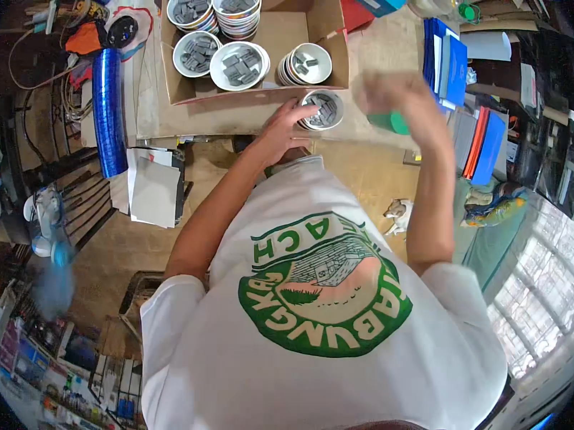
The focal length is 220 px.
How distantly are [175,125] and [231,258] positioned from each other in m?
0.37

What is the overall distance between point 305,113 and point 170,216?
2.777 ft

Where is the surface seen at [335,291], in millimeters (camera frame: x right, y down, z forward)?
(55, 88, 237)

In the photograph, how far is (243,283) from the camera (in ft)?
0.84

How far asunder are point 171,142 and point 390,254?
2.628ft

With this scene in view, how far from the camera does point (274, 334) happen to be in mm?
189

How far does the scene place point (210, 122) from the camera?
48.3cm

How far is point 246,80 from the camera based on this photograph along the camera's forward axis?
31.0 cm

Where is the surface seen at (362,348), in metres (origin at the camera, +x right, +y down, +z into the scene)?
(0.072, 0.127, 0.172)

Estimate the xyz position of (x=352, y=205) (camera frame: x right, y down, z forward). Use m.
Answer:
(0.101, -0.014, 0.328)

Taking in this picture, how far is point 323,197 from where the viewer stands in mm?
327

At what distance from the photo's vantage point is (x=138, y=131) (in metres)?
0.45

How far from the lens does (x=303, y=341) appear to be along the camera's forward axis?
18.3cm

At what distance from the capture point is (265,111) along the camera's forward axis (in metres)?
0.51

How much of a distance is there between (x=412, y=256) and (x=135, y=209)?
3.529 ft

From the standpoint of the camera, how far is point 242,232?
0.33 m
